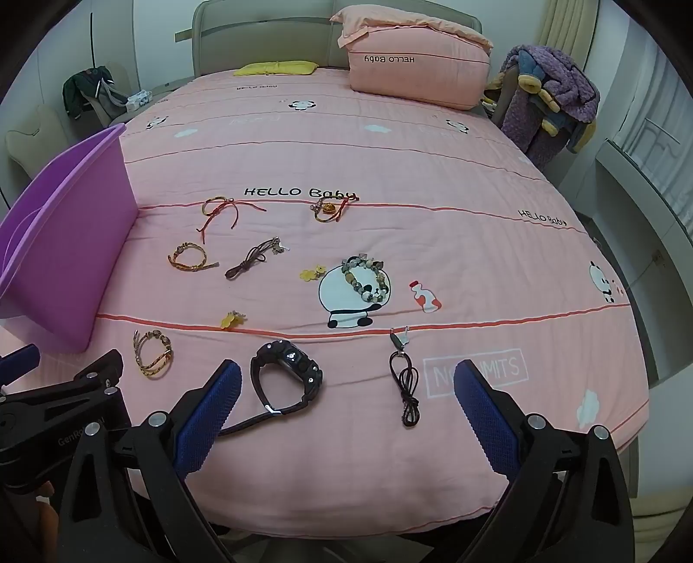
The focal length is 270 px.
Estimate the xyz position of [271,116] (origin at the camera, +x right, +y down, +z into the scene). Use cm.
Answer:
(-23.6, -55.1, 65.6)

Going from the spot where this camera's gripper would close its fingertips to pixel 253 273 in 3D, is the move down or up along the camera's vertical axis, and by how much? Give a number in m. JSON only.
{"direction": "up", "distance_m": 0.066}

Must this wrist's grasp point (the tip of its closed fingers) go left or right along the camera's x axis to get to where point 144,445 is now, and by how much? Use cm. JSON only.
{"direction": "left", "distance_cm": 5.9}

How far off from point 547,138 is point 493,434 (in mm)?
1505

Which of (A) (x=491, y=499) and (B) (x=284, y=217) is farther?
(B) (x=284, y=217)

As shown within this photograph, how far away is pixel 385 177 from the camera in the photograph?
19.72 inches

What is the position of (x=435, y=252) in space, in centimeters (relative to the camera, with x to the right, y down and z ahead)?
(13.2, -6.7, 39.0)

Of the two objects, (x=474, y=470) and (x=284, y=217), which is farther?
(x=284, y=217)

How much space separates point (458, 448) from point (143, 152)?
3.194ft

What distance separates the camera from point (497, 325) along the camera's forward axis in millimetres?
319

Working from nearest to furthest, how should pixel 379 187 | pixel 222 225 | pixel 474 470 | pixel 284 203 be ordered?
pixel 474 470 → pixel 222 225 → pixel 284 203 → pixel 379 187

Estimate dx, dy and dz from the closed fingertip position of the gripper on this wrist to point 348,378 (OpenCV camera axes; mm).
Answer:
(-2, 48, 134)

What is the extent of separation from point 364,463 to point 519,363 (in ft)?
0.752

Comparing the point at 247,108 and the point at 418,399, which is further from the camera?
the point at 247,108

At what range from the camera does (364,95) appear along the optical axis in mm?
896

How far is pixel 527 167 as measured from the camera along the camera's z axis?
2.309 ft

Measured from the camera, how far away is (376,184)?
0.481 metres

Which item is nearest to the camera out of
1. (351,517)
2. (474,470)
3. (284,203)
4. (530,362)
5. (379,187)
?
(351,517)

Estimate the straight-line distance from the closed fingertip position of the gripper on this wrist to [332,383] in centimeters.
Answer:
14.0

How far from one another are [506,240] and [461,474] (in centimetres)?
41.2

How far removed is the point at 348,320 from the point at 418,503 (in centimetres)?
22.0

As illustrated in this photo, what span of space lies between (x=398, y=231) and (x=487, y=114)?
126.5 centimetres

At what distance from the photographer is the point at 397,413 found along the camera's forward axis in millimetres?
245

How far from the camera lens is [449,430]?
0.238 m

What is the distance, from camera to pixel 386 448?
0.743 feet

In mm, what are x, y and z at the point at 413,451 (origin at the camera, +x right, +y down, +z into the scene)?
(64, 153, 226)

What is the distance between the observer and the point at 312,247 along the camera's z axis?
1.214 feet
